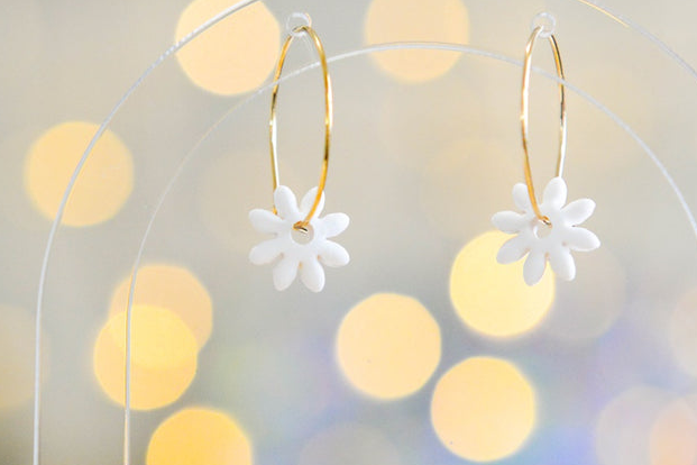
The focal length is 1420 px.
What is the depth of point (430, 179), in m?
0.212
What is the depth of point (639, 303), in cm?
20.7
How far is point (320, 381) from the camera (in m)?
0.211
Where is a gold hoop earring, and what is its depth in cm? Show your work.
Position in the image: (290, 212)
Endpoints: (290, 284), (300, 15)
Size in pixels = sqrt((300 - 290)^2 + (284 - 15)^2) = 269 px
Actual size: about 3.1 cm
Depth = focal length * actual size / size in pixels = 1420 * 3.1 / 269 = 16.4 cm
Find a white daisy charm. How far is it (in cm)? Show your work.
Position in the image: (544, 231)
Endpoints: (496, 261), (593, 202)
Size in pixels = sqrt((593 - 496)^2 + (261 - 202)^2) = 114 px
Actual size: about 1.3 cm
Depth = focal length * actual size / size in pixels = 1420 * 1.3 / 114 = 16.2 cm
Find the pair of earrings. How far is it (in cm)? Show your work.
Position in the image: (319, 228)
Endpoints: (248, 212), (588, 199)
Size in pixels = sqrt((588 - 248)^2 + (212 - 199)^2) = 340 px
Actual size: about 3.9 cm
Depth = focal length * actual size / size in pixels = 1420 * 3.9 / 340 = 16.3 cm
